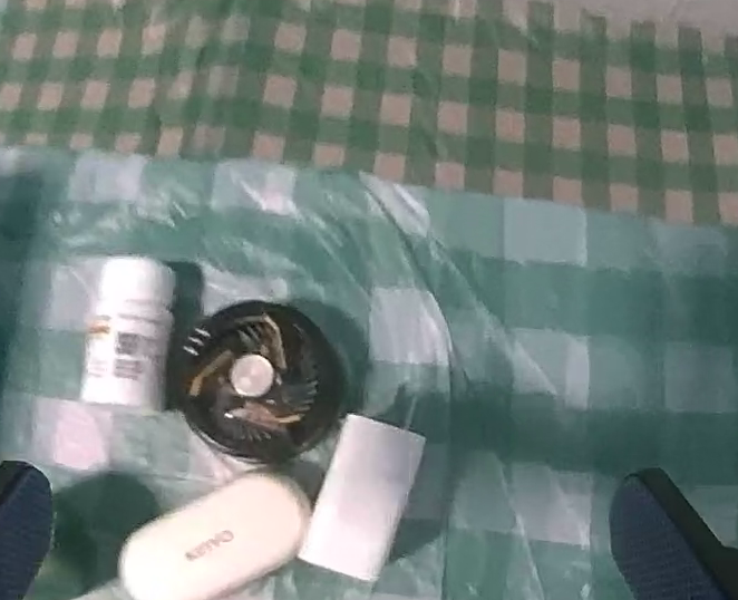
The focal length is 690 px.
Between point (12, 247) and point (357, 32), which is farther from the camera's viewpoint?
point (357, 32)

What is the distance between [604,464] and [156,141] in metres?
0.573

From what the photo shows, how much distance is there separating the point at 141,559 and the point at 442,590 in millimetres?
113

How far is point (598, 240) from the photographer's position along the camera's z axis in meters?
0.284

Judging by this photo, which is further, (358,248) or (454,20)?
(454,20)

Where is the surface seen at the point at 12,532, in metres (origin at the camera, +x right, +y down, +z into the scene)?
(-0.053, 0.036, 0.090)

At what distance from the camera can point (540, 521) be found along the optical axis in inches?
9.96

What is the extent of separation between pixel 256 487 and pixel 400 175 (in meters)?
0.487

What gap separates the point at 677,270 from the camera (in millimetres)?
278

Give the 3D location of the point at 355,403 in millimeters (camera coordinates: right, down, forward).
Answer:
(-5, 40, 268)

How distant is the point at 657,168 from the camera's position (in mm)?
668

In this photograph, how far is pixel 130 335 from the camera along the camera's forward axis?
244 mm

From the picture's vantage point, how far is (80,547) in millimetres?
250

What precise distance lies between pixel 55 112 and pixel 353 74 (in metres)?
0.345

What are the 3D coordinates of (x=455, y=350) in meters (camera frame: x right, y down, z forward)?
(0.034, 0.020, 0.272)

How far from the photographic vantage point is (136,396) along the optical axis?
0.241 meters

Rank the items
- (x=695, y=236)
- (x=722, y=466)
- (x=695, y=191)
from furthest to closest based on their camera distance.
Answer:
(x=695, y=191)
(x=695, y=236)
(x=722, y=466)

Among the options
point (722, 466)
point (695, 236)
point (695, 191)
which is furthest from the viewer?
point (695, 191)

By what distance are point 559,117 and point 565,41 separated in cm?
9.5

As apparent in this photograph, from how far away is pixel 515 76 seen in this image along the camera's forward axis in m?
0.698

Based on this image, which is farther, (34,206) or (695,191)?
(695,191)

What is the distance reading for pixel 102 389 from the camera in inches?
9.38

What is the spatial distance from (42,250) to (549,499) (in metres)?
0.241
